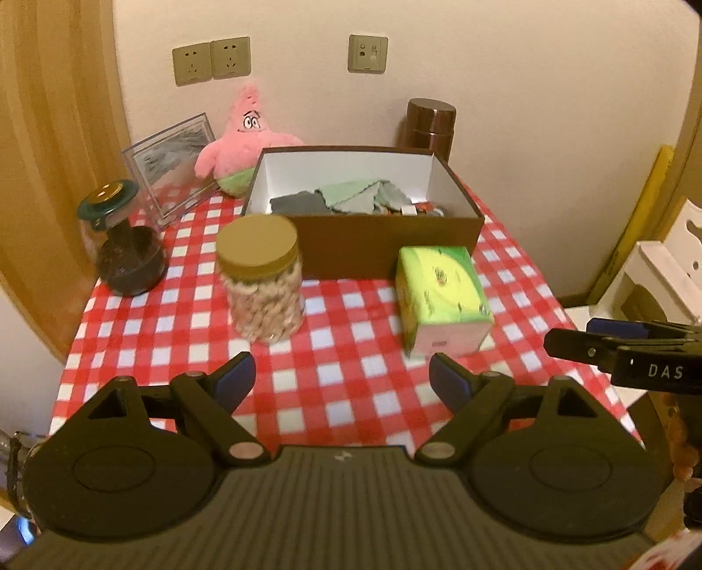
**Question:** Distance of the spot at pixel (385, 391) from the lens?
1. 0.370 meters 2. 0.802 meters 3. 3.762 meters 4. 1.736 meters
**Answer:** 1

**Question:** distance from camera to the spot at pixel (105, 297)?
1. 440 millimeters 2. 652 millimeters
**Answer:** 1

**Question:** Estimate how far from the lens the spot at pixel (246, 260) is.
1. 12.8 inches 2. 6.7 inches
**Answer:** 1

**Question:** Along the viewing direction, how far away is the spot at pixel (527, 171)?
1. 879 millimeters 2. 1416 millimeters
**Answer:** 1

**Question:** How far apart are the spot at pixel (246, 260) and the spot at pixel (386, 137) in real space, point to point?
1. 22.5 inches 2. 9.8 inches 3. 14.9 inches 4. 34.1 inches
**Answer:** 1

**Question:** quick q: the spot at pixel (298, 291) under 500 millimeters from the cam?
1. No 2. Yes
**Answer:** 2

